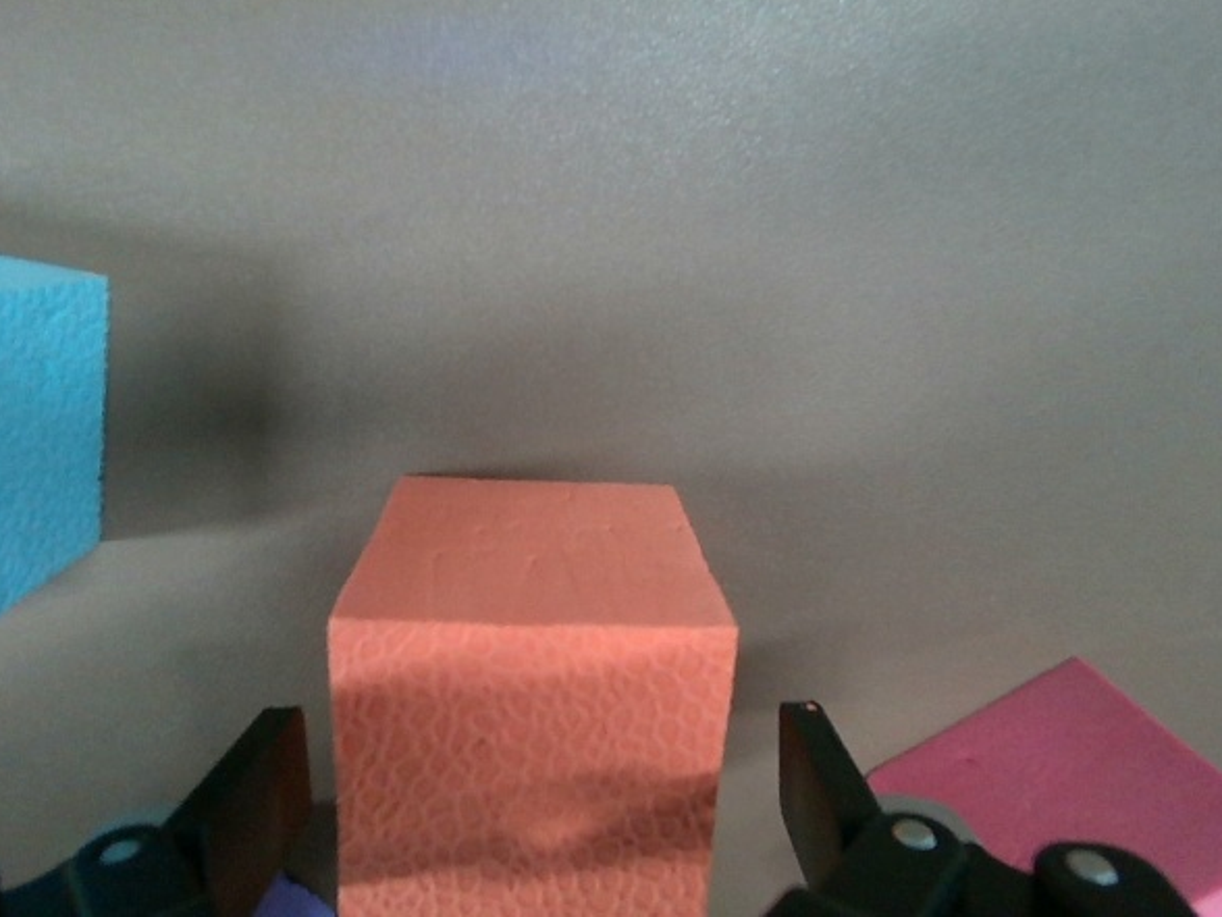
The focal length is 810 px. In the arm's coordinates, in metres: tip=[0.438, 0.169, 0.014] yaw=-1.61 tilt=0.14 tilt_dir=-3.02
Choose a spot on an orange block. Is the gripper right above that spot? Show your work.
Orange block: pixel (528, 720)
Going straight down, the gripper lands at: (544, 714)
Gap right in the image ≈ 0.000 m
Gap up in the image ≈ 0.027 m
Image right, in the arm's axes = (cos(yaw), sin(yaw)) = (cos(-1.61), sin(-1.61)) = (-0.039, -0.999)
Image up, in the arm's axes = (-sin(yaw), cos(yaw)) = (0.999, -0.039)
Move = gap right · image right + gap up · image up = 0.000 · (-0.039, -0.999) + 0.027 · (0.999, -0.039) = (0.027, -0.001) m
Goal = tip + move = (0.438, 0.169) + (0.027, -0.001) = (0.465, 0.168) m
Length of the move = √(0.027² + (-0.001)²) = 0.027 m
Lined up (within 0.02 m)? 0.027 ≥ 0.02, so no
